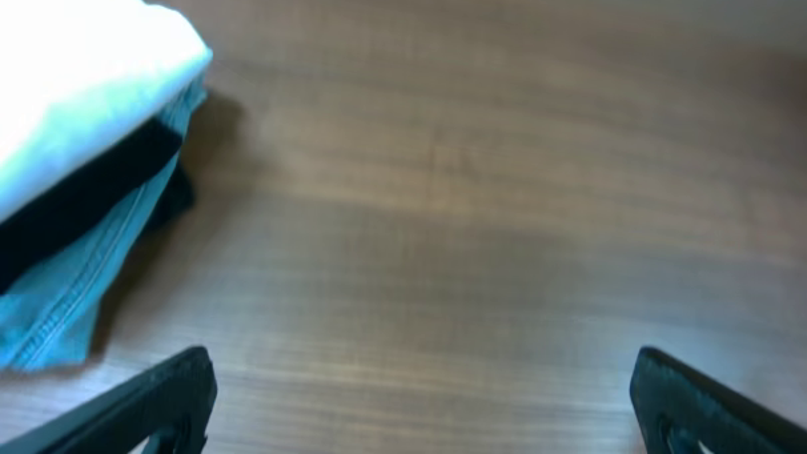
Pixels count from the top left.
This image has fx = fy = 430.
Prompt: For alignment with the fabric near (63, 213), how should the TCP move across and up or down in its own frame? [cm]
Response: It's 21 centimetres to the left and 4 centimetres down in the gripper's frame.

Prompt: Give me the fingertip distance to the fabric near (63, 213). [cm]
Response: I'd put it at 26 centimetres.

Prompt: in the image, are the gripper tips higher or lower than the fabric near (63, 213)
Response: The gripper tips are lower in the image.

